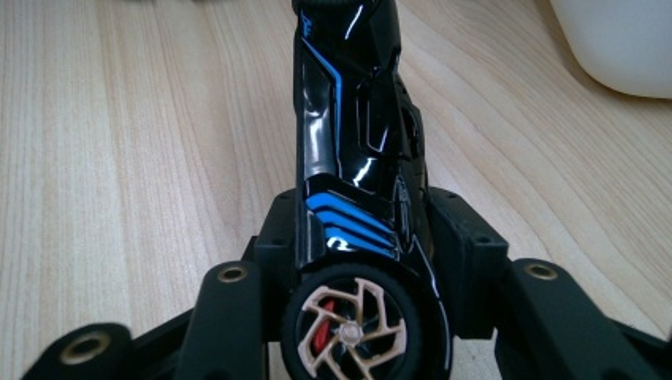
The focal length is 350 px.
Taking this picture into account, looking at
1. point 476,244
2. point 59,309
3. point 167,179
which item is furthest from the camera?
point 167,179

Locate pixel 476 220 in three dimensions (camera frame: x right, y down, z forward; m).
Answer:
(0.033, 0.007, 0.080)

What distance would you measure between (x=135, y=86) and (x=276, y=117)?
0.222ft

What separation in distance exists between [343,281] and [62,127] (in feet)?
0.48

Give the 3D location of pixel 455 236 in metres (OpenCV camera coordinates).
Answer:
(0.027, 0.010, 0.076)

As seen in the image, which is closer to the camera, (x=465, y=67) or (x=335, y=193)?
(x=335, y=193)

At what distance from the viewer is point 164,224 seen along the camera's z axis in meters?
0.13

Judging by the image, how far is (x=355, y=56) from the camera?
0.08 metres

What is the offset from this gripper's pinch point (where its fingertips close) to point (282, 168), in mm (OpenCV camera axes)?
(-30, -17, 29)

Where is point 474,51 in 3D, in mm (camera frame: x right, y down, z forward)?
(73, -73, 179)

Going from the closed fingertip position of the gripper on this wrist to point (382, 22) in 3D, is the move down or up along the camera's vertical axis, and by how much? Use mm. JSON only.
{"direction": "up", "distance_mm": 48}

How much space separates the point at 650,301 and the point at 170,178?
0.18 meters

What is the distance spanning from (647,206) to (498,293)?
0.12 meters

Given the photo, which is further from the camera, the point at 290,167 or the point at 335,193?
the point at 290,167

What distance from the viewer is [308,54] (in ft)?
0.27

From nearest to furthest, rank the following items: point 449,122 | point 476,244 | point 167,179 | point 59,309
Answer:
point 476,244, point 59,309, point 167,179, point 449,122

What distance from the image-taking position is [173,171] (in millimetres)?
138

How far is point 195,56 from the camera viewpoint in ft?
0.55

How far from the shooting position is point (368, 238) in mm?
73

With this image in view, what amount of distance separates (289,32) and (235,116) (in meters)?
0.06

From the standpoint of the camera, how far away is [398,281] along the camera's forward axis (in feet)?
0.23

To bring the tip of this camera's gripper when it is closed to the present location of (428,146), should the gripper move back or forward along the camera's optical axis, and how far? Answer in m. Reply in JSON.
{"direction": "forward", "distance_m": 0.038}

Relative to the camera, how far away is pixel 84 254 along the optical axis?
0.397 ft

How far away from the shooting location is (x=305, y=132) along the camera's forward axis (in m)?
0.08

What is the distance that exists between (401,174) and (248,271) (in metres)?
0.04

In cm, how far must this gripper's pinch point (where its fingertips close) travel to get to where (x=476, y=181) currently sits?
6.0

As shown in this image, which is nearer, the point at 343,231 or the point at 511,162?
the point at 343,231
